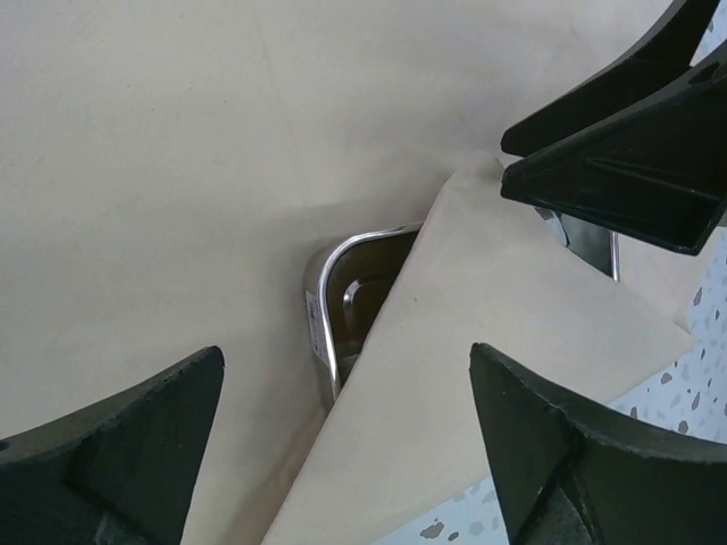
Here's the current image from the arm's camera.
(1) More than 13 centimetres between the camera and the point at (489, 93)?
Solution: yes
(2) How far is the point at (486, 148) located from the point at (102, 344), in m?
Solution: Around 0.27 metres, point to point.
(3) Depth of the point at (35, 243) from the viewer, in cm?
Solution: I'd say 20 centimetres.
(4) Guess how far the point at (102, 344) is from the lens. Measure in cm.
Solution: 21 centimetres or so.
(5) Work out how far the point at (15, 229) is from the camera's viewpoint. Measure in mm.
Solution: Somewhere near 195 millimetres.
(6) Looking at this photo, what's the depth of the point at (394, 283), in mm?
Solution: Around 223 millimetres.
